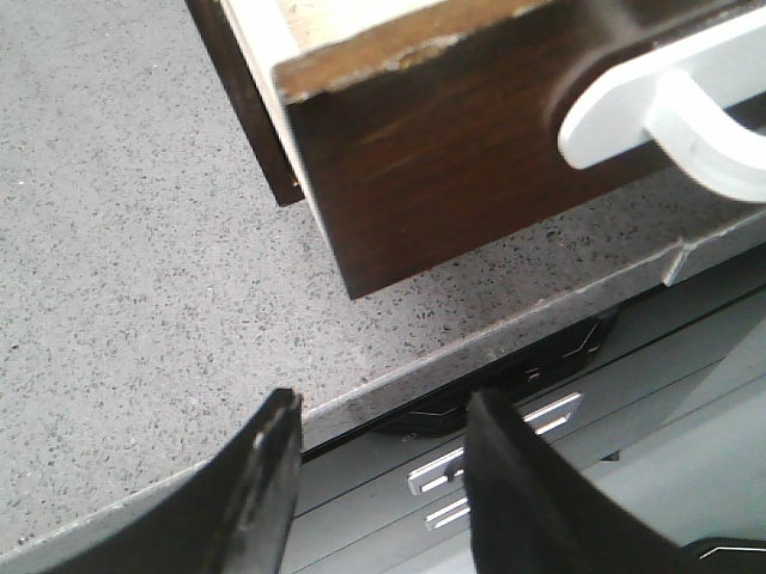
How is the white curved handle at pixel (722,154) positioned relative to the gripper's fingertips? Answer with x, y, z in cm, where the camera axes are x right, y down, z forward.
6.3, -5.3, -0.6

